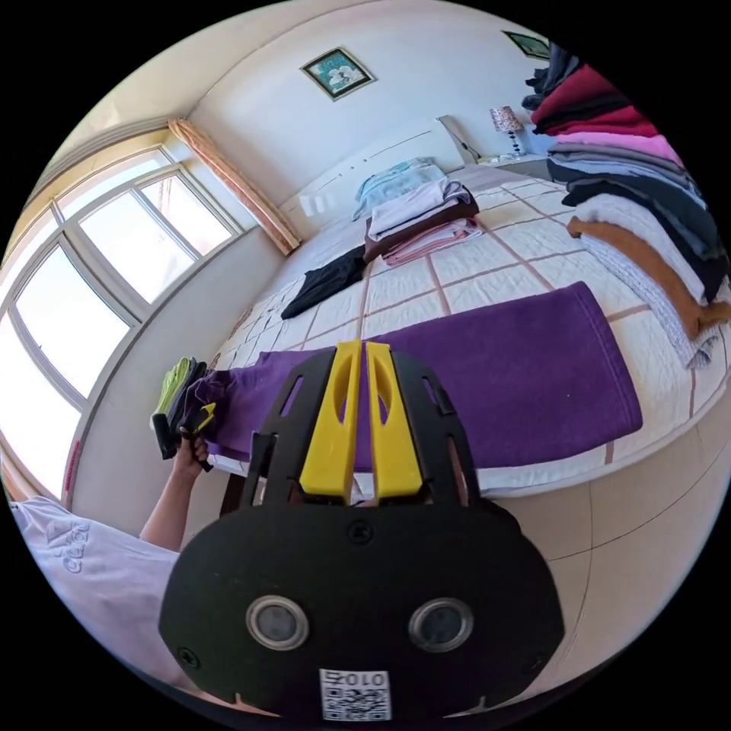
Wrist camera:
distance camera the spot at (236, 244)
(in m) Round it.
Depth: 1.31 m.
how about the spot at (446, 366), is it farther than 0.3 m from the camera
No.
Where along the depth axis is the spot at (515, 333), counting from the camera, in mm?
It's about 199 mm away.
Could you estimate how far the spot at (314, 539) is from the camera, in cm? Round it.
4 cm from the camera.
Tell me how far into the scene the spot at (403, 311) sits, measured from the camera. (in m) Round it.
I'd estimate 0.36 m.
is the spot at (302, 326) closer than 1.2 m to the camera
Yes.
